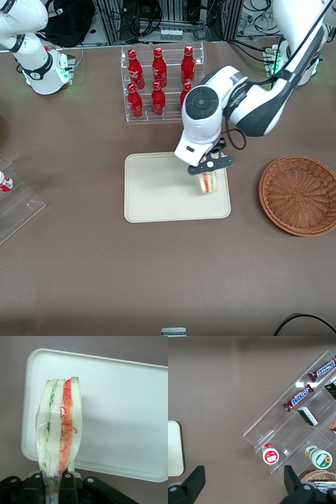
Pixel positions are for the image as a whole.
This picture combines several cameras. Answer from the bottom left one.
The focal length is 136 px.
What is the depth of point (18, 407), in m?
0.332
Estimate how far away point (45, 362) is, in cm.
30.1
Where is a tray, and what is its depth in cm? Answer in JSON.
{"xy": [129, 416], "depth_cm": 31.3}
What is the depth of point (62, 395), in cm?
15.3
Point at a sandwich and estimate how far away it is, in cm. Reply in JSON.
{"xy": [59, 427], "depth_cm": 13.3}
